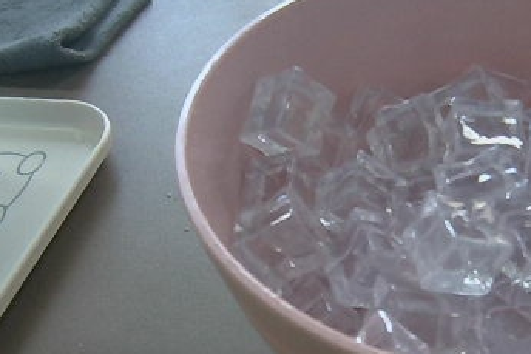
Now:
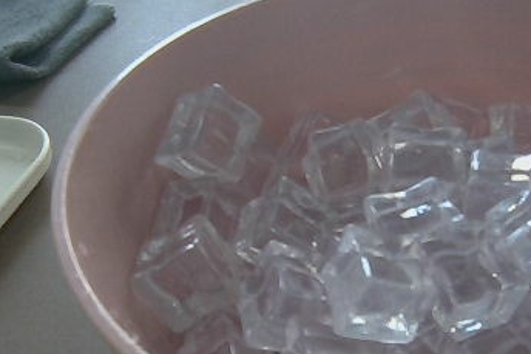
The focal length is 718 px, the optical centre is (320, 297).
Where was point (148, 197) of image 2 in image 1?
[237, 172]
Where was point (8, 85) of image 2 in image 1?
[57, 70]
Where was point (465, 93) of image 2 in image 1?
[513, 66]
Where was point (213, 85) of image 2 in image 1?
[293, 68]
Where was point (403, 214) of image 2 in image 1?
[477, 180]
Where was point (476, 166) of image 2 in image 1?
out of view
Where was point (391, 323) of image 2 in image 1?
[467, 279]
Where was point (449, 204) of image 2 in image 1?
[514, 170]
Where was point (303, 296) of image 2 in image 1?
[387, 256]
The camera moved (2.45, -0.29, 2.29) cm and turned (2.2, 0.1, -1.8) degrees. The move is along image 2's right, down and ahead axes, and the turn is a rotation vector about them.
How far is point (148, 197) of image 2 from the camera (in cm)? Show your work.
In image 1: (237, 172)
Lens distortion: small
With the camera's turn undone = (237, 172) rotated by (-2.2, -0.1, 1.8) degrees = (240, 198)
Parallax in x = 240 - 148 = 92 px
Pixels from centre = 240 - 320 = -80 px
Depth = (focal length · move right - pixels from centre · move ahead) / parallax = (718 · 2.45 - (-80) · 2.29) / 92 = (1759.1 - (-183.2)) / 92 = 1942.3 / 92 = 21.1 cm
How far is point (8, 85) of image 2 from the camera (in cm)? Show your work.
In image 1: (57, 70)
Lens distortion: small
With the camera's turn undone = (57, 70) rotated by (-2.2, -0.1, 1.8) degrees = (65, 92)
Parallax in x = 65 - 8 = 57 px
Pixels from centre = 65 - 320 = -255 px
Depth = (focal length · move right - pixels from centre · move ahead) / parallax = (718 · 2.45 - (-255) · 2.29) / 57 = (1759.1 - (-583.95)) / 57 = 2343.05 / 57 = 41.1 cm
